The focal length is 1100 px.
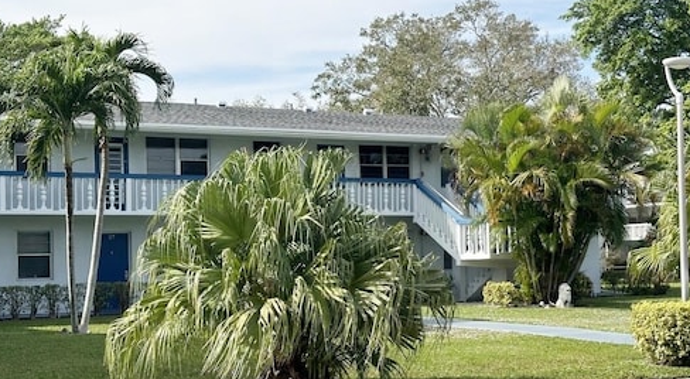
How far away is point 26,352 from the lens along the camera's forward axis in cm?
1770

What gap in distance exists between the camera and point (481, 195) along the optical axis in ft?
88.6

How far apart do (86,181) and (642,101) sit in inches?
864

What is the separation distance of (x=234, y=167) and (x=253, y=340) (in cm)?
217

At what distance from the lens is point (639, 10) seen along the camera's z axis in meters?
40.1

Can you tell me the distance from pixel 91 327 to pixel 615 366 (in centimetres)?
1241

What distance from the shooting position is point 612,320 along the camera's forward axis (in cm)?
2252

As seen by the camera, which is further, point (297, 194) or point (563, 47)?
point (563, 47)

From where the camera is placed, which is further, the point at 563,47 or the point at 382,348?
the point at 563,47

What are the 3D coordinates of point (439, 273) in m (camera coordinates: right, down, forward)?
(1.07, 0.95, 12.41)

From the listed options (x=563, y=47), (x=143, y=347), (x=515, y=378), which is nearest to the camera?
(x=143, y=347)

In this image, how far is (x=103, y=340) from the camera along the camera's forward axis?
19.7 meters

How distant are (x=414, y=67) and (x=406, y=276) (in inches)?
1766

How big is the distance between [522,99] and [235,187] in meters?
45.2

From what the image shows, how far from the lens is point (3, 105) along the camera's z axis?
20.5 metres

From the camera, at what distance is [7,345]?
1907cm

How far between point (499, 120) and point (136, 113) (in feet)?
33.0

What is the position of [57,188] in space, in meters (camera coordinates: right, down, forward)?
(-6.99, -0.01, 27.02)

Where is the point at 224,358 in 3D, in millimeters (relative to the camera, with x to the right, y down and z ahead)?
(-1219, 1705, 11107)

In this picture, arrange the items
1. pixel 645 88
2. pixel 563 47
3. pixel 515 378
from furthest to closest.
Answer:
pixel 563 47, pixel 645 88, pixel 515 378

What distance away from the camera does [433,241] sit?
105 feet

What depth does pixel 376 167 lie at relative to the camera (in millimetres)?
32507
